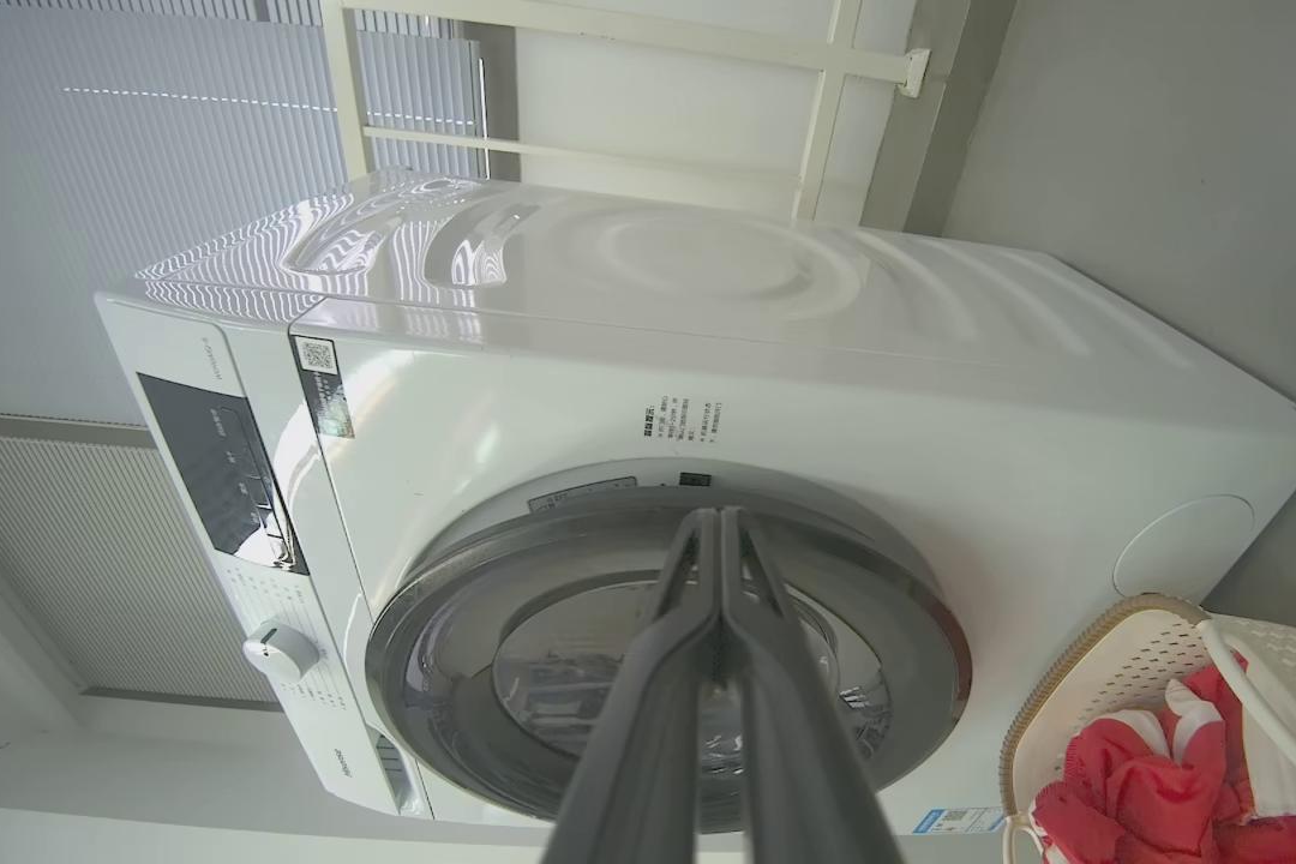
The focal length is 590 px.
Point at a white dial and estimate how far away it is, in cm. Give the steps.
Position in the image: (277, 649)
Opposite edges: (256, 628), (303, 675)
Size in the image = sqrt((303 - 256)**2 + (675 - 628)**2) = 66 px
True size ~ 6.0 cm
Distance = focal length * true size / size in the image = 590 * 6.0 / 66 = 53.6 cm
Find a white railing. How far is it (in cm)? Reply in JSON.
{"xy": [832, 58], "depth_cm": 102.6}
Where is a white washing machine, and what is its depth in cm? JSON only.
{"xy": [465, 370], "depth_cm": 36.6}
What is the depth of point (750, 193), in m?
1.21
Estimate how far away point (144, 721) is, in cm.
187.3
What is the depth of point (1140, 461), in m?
0.40
